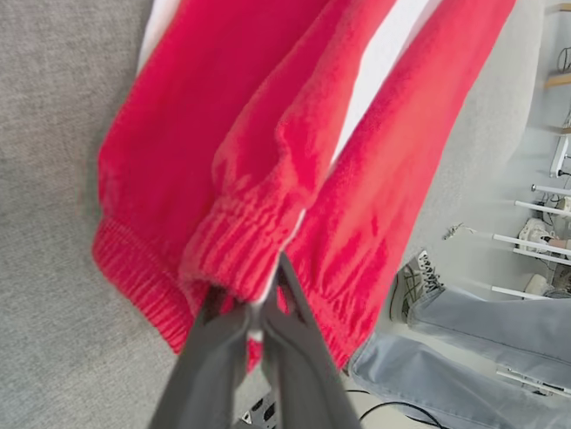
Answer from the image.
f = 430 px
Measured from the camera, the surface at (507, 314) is 37.0 inches away.
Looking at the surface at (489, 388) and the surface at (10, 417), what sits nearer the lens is the surface at (10, 417).
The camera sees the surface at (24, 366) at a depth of 5.6 inches.
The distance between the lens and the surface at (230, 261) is 3.5 inches.
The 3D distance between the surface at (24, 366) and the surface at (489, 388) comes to 33.0 inches.
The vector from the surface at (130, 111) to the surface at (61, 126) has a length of 1.0 inches.
